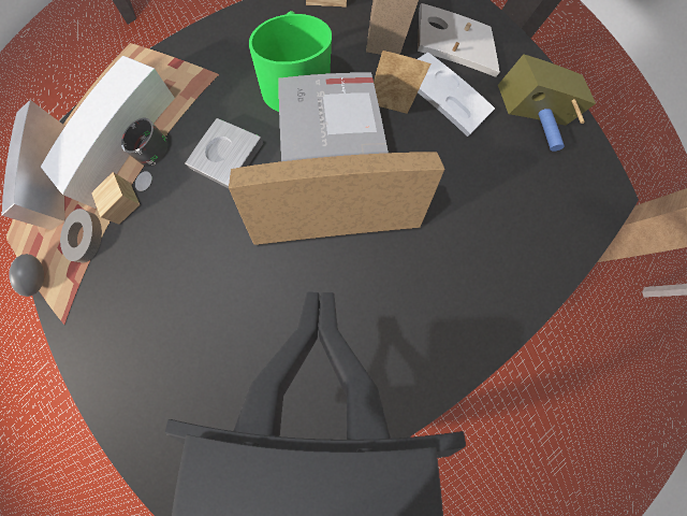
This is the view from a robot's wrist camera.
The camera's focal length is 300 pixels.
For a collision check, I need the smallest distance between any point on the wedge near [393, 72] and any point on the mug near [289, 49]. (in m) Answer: ~0.050 metres
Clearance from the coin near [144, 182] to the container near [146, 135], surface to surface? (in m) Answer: ~0.007 metres
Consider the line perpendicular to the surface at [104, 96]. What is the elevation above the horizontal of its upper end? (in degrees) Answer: ~90 degrees
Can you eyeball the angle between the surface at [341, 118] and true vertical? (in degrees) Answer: ~90 degrees
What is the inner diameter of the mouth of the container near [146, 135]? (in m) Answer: ~0.040 metres
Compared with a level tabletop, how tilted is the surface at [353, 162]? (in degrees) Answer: ~21 degrees
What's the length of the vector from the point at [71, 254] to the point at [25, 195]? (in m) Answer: ~0.099 metres
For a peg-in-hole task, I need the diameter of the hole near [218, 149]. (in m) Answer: ~0.031 metres
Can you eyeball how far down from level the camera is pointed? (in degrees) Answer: ~82 degrees
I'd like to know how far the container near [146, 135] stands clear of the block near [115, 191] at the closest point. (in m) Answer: ~0.026 metres
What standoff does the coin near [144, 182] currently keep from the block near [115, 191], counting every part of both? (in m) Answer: ~0.004 metres
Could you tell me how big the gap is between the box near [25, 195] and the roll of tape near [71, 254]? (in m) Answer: ~0.021 metres
